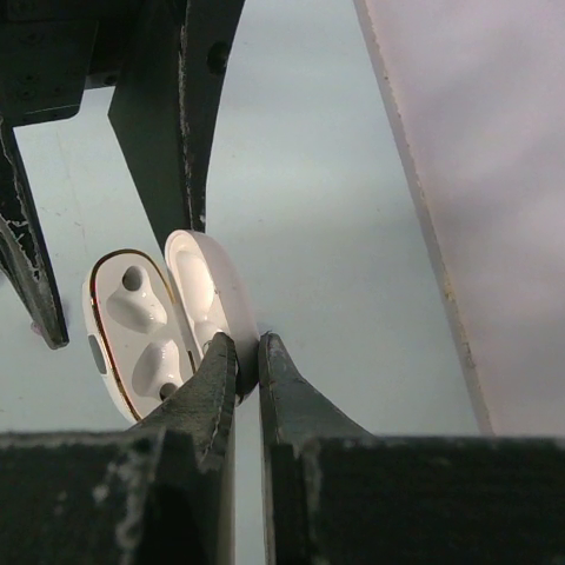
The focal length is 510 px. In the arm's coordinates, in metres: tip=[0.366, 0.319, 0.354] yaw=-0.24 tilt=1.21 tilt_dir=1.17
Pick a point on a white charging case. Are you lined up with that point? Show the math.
White charging case: pixel (154, 320)
Spot straight below the gripper: (107, 406)
Gap right in the image: about -0.027 m (measured in the arm's xy plane; from this camera angle, the point appears right of the landing spot)
Gap up in the image: about 0.006 m
Image right, in the arm's axes = (cos(yaw), sin(yaw)) = (cos(-0.24), sin(-0.24)) = (0.971, -0.238)
Image up, in the arm's axes = (-sin(yaw), cos(yaw)) = (0.238, 0.971)
Move = gap right * image right + gap up * image up = -0.027 * (0.971, -0.238) + 0.006 * (0.238, 0.971) = (-0.025, 0.012) m
Target = tip + move = (0.366, 0.319) + (-0.025, 0.012) = (0.341, 0.331) m
Length of the move = sqrt((-0.025)^2 + 0.012^2) = 0.028 m
Lined up (within 0.02 m)? 0.028 >= 0.02, so no
